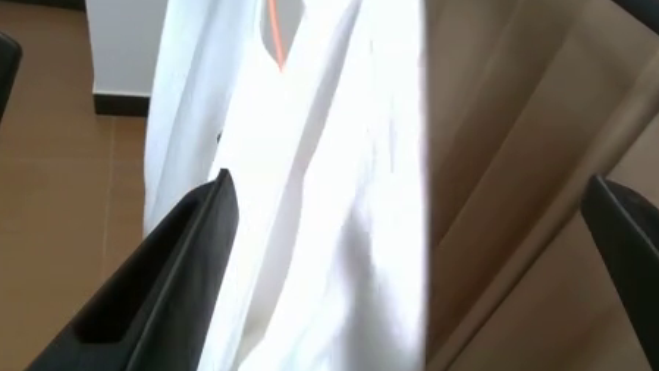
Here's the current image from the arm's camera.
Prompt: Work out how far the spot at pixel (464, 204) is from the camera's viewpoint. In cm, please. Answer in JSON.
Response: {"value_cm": 100.0}

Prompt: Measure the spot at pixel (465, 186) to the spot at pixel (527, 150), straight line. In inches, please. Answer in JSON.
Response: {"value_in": 7.7}

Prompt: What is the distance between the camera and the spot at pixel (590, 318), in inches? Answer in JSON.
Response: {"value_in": 27.7}

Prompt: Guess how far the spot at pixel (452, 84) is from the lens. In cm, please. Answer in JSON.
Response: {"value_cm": 100.5}

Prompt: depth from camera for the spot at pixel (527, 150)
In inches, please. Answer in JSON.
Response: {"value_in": 32.2}

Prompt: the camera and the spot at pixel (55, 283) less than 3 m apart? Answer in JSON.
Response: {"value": true}

